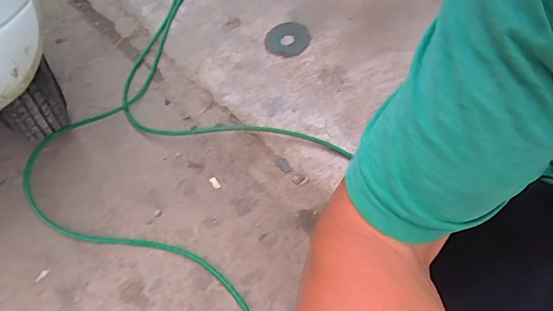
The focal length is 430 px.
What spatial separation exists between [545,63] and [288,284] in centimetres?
54.4

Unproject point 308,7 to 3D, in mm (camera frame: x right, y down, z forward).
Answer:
(72, -338, 972)

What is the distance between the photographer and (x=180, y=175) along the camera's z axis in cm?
79.7

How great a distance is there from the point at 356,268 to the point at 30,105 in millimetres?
604

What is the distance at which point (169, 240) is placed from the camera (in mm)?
715

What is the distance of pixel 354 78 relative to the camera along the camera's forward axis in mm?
844

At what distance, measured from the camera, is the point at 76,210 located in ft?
2.45

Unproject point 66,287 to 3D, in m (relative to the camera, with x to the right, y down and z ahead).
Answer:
(-0.330, 0.208, 0.671)

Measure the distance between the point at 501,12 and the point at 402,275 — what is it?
5.66 inches

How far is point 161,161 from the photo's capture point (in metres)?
0.81

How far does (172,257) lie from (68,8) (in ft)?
2.56

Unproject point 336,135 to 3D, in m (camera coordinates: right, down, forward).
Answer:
(0.111, -0.038, 0.788)

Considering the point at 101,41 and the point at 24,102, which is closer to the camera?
the point at 24,102

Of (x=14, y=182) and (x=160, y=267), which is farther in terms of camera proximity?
(x=14, y=182)

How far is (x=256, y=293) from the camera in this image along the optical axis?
0.66m

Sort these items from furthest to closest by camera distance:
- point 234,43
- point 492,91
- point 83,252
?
1. point 234,43
2. point 83,252
3. point 492,91

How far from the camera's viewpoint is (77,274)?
68.4 centimetres

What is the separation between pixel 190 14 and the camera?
1.01m

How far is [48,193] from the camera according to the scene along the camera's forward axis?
2.498 feet

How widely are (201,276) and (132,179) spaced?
0.771ft

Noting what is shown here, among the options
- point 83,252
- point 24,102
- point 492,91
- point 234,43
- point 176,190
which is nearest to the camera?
point 492,91

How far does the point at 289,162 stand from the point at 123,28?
1.864 ft

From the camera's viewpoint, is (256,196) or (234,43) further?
(234,43)
